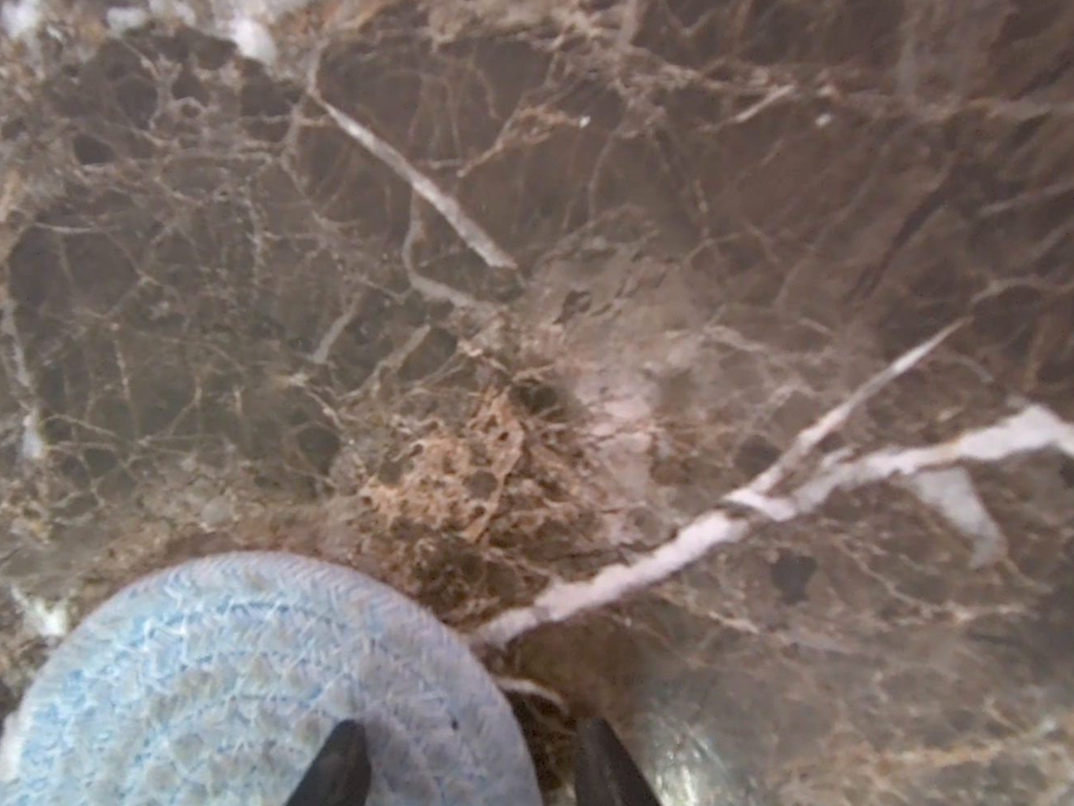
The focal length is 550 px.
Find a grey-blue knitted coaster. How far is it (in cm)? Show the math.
Location: (173, 719)
Edge pixels: (2, 739), (522, 739)
Apparent size = 522 - 2 = 520 px
True size: about 9.5 cm
Distance from the camera = focal length * true size / apparent size = 550 * 9.5 / 520 = 10.0 cm
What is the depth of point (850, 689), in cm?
9.8
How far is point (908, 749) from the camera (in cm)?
9.8
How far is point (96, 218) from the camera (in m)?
0.10
